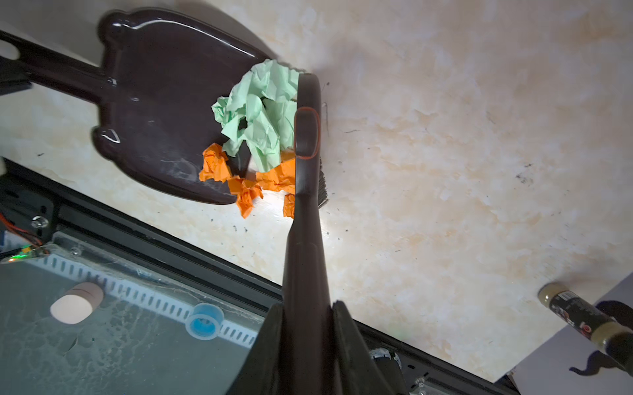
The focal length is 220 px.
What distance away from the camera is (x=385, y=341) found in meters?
0.374

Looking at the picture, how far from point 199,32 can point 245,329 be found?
0.378 meters

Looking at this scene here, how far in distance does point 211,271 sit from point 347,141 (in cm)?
25.1

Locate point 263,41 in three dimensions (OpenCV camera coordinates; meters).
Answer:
(-0.044, -0.139, 0.225)

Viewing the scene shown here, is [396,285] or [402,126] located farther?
[396,285]

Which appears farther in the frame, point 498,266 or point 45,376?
point 45,376

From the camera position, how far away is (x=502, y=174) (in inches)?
10.92

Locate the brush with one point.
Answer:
(306, 130)

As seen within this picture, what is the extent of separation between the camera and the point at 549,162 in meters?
0.274

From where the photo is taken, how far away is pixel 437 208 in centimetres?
29.1

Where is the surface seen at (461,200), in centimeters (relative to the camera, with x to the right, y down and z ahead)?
(20.0, 1.5, 28.8)

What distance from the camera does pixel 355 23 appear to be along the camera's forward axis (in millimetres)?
221

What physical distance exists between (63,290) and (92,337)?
0.088 meters

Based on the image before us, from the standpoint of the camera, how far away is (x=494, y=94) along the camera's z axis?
0.808 feet

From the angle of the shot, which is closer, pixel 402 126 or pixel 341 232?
pixel 402 126

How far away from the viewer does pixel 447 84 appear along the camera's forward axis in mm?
241

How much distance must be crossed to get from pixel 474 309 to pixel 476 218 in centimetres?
15.8

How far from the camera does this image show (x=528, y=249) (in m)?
0.316
